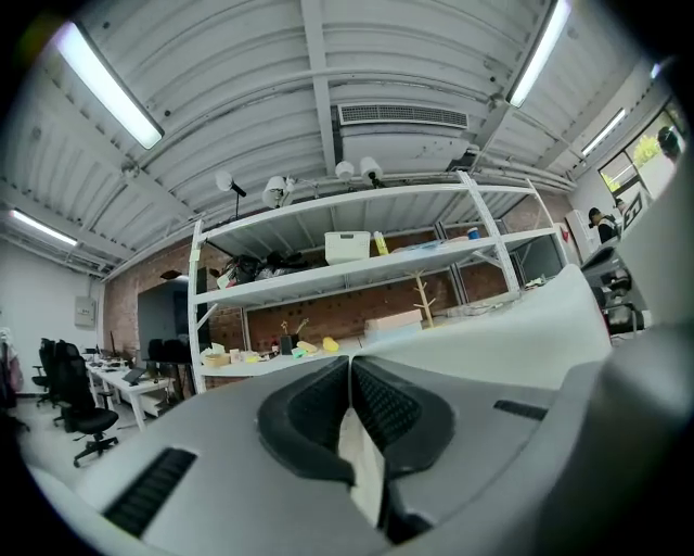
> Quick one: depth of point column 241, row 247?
1143 millimetres
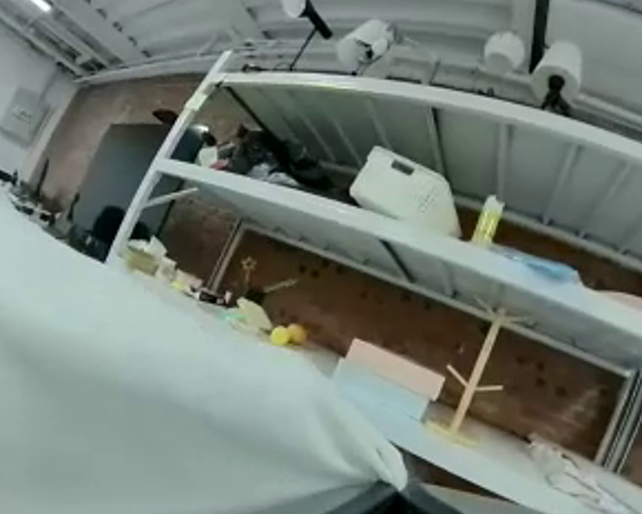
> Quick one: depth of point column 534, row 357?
1060 millimetres
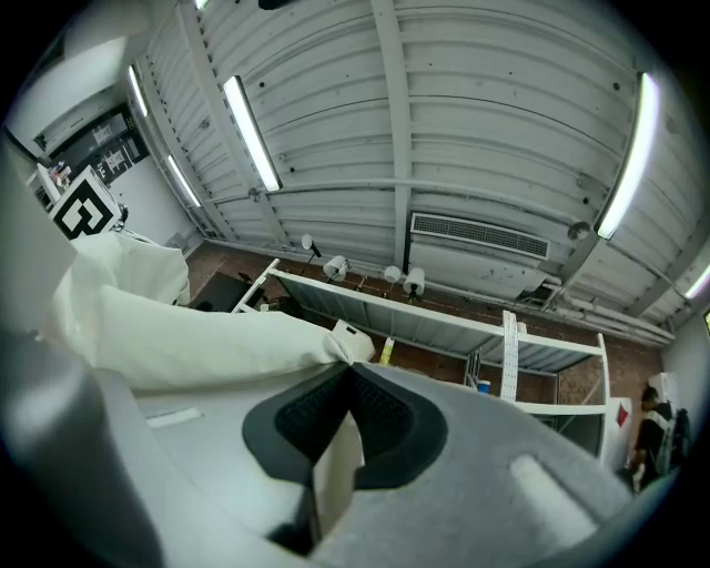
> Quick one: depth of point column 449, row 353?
1270 millimetres
